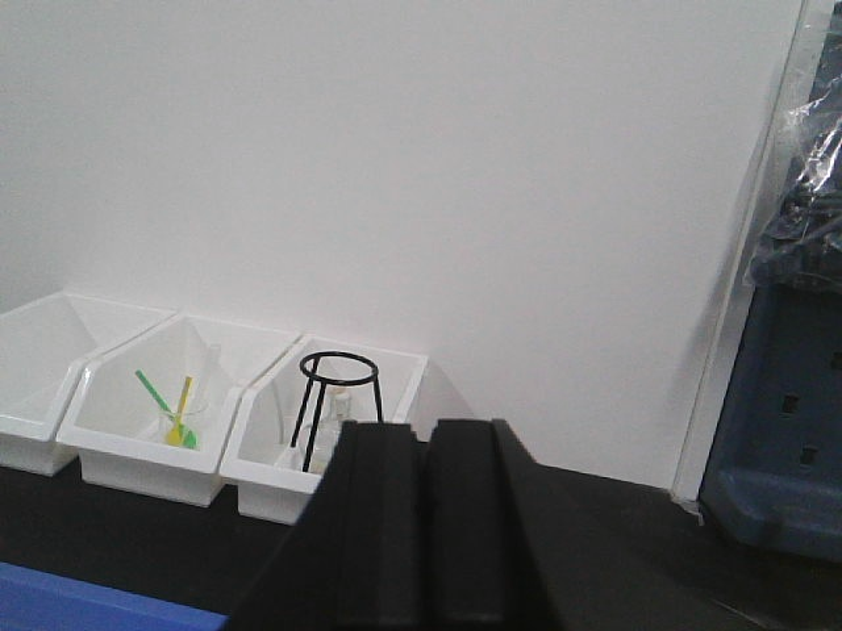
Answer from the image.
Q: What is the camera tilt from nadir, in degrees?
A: about 73 deg
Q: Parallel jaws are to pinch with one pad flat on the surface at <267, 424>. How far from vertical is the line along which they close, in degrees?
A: about 84 deg
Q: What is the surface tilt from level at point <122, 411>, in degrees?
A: about 82 deg
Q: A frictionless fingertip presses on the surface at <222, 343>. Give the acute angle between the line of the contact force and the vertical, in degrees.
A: about 85 deg
